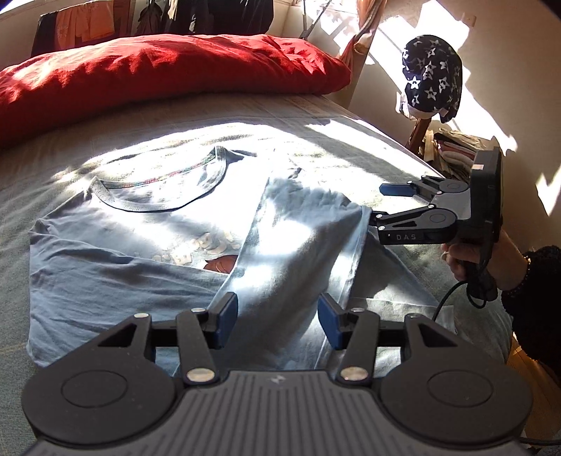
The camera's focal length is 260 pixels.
1. How far from the grey bed cover at 337,140 is the star-patterned garment at 433,77 (cm)?
About 70.4 centimeters.
2. Out of the spot at pixel 401,88 and the grey bed cover at 337,140, which one is the farther away?
That's the spot at pixel 401,88.
3. Quick one: the long strip at 291,246 or the star-patterned garment at 433,77, which is farther out from the camera?
That's the star-patterned garment.
4. In terms of depth, which comes first from the camera: the light blue T-shirt at 147,242 or the spot at pixel 198,342?
I'd say the spot at pixel 198,342.
5. I need the depth offset of the spot at pixel 460,136 relative to the spot at pixel 148,240, please. In cm, please.
About 73.3 centimeters.
